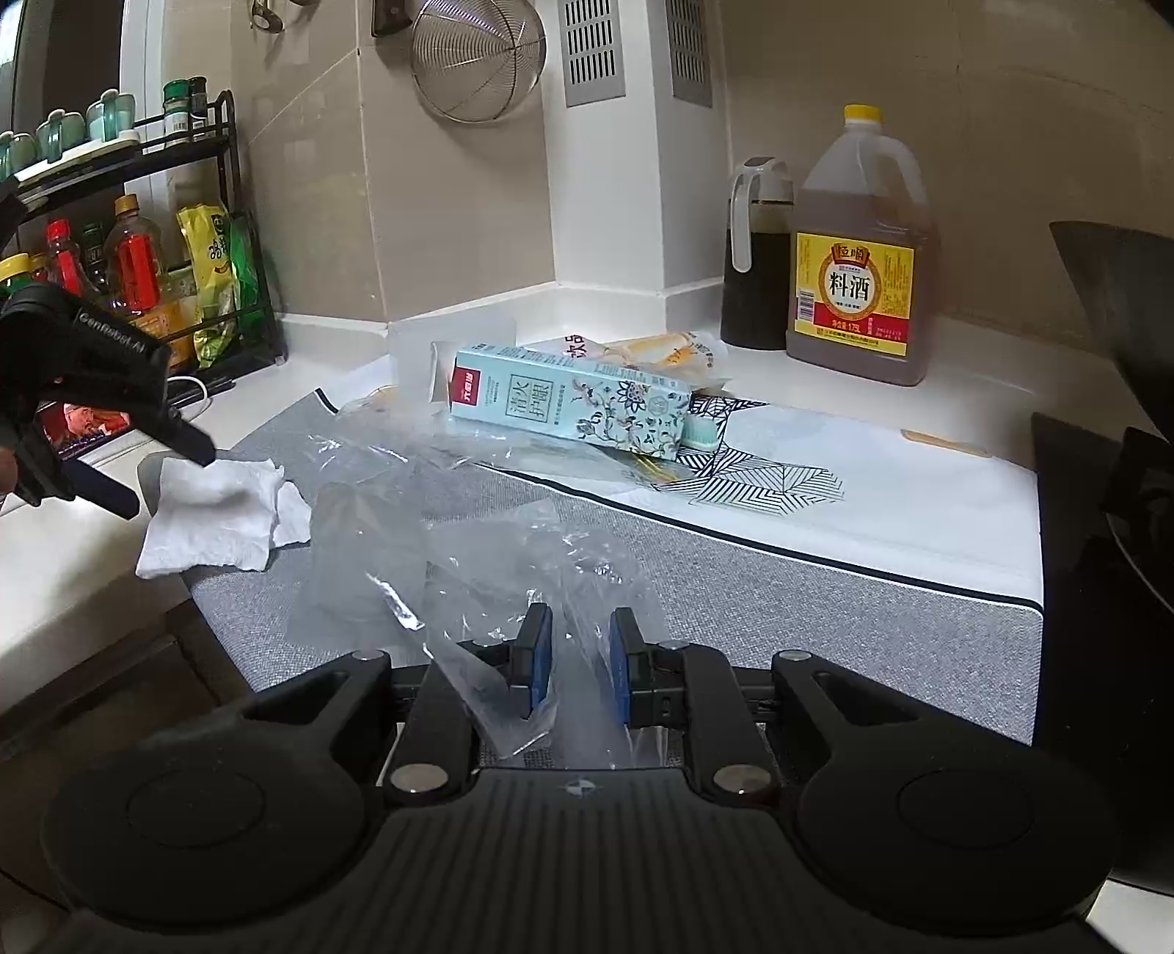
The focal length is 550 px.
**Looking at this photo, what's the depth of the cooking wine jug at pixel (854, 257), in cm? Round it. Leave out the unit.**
41

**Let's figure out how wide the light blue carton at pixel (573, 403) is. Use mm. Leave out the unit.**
45

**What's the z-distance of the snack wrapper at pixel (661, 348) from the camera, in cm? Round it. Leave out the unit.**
38

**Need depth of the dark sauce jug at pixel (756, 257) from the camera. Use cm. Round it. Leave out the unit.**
48

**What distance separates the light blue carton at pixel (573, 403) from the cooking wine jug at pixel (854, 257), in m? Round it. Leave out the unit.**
0.30

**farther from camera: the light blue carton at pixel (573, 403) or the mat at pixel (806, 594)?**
light blue carton

